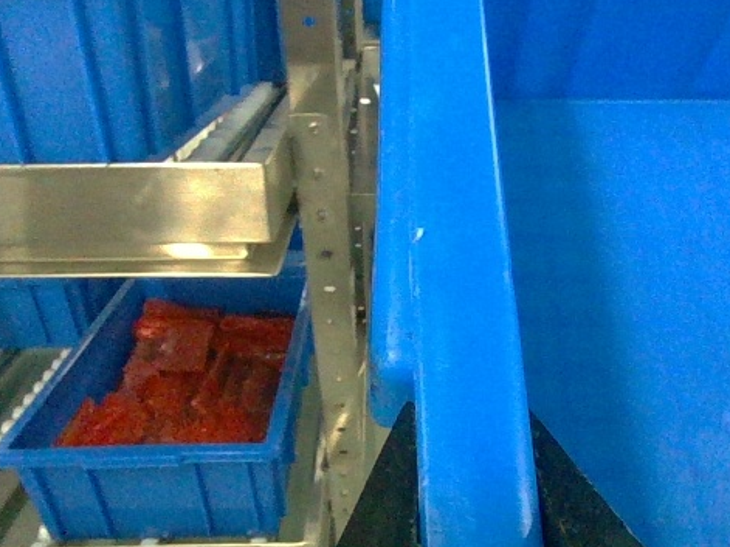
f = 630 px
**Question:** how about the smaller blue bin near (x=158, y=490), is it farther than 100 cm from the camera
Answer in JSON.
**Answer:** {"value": false}

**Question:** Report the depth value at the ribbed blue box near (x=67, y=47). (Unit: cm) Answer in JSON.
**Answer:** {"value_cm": 45.8}

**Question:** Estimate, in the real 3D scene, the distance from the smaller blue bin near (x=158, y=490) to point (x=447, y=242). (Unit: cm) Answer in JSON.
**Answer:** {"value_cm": 82.1}

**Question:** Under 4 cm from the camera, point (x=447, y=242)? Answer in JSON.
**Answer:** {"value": false}

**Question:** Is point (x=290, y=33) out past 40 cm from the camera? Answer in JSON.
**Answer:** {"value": true}

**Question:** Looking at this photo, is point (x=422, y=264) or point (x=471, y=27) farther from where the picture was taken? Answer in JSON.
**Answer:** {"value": "point (x=471, y=27)"}

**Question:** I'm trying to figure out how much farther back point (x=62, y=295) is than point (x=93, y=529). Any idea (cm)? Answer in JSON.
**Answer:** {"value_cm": 37.5}

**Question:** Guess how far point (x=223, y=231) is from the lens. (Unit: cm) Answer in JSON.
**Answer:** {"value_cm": 52.1}

